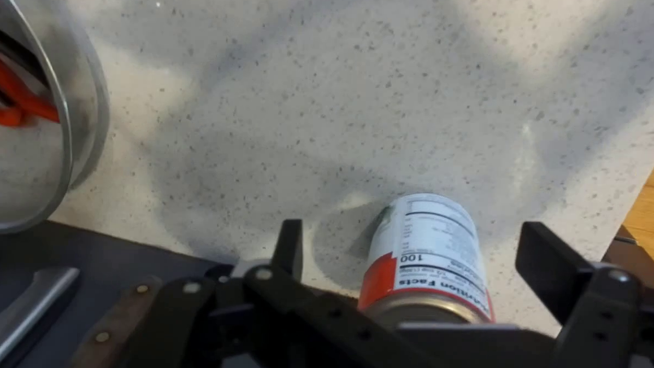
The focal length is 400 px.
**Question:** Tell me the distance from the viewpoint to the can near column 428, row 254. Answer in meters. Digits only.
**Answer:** 0.212

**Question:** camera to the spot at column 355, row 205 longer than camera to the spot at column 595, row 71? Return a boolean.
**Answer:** true

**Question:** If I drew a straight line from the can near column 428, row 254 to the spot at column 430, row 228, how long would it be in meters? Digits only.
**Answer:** 0.028

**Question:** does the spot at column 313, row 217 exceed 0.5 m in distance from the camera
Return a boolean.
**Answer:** false

